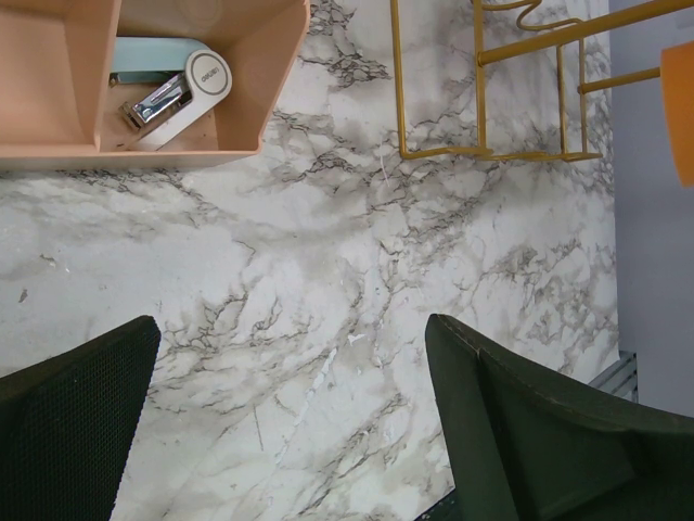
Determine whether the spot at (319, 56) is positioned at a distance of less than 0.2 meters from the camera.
nope
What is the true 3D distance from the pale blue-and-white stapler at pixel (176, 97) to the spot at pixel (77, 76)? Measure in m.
0.050 meters
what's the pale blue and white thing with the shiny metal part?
It's a stapler.
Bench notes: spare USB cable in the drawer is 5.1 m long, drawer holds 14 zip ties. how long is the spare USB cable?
5.1 m
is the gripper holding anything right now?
No, nothing.
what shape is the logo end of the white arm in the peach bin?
It's round, like a disc.
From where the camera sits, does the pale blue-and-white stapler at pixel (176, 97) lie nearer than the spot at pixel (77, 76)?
nope
